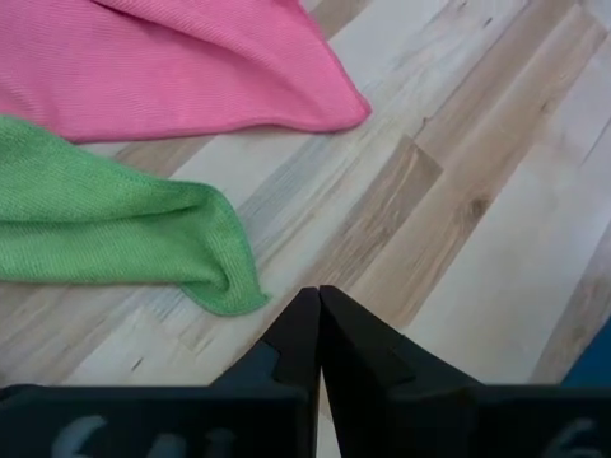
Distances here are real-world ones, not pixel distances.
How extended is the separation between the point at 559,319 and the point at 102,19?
373 millimetres

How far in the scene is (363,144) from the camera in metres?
0.300

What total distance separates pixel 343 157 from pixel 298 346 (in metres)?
0.233

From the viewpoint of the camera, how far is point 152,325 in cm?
22.4

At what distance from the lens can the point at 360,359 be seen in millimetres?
68

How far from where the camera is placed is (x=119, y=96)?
251 millimetres

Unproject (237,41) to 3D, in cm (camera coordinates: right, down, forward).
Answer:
(-4.5, -12.4, 27.0)

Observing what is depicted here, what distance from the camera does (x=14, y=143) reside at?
193 millimetres

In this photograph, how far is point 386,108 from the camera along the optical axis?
1.032 feet

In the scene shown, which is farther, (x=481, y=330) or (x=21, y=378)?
(x=481, y=330)

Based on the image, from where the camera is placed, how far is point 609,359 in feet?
0.915

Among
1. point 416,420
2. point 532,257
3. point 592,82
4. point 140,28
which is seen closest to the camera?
point 416,420

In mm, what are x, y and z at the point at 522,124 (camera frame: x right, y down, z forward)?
(178, -87, 352)

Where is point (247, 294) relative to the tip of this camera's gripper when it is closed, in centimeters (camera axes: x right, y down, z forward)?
(-3.6, 1.7, 12.5)

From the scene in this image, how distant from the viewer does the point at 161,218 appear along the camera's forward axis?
0.747 ft

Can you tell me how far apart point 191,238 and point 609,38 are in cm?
44.6

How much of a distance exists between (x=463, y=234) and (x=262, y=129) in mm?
161

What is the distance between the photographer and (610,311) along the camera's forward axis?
32.2 cm

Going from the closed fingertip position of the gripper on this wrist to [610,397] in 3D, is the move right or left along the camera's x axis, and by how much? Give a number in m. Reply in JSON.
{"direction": "right", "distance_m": 0.023}

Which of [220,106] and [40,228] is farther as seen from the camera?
[220,106]

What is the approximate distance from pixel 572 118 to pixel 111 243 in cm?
38.3

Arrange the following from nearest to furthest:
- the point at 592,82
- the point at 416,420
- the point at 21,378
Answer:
the point at 416,420, the point at 21,378, the point at 592,82

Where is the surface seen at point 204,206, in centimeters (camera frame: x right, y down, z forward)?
(-5.9, -1.3, 23.4)

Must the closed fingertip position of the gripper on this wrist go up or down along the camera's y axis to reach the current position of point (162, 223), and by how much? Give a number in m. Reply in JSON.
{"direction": "up", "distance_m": 0.023}

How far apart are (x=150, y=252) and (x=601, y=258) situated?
0.335 meters

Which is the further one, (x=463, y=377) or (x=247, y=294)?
(x=247, y=294)

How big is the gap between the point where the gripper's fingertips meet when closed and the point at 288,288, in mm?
145
